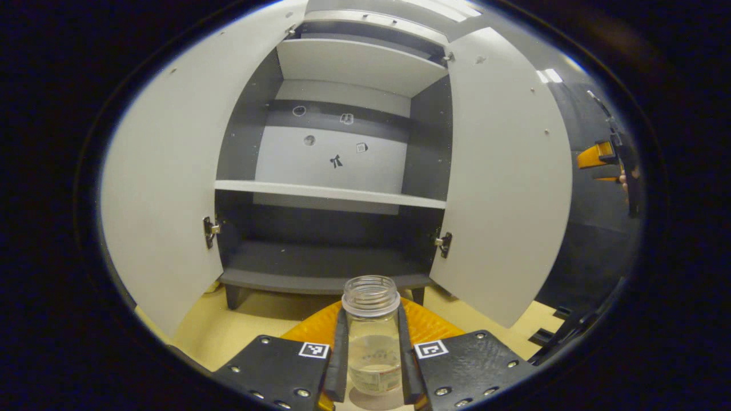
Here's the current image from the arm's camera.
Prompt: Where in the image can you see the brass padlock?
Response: No brass padlock in view, so I can't say.

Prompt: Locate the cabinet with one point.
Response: column 331, row 171

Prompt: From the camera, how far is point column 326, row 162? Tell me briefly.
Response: Depth: 57.9cm.

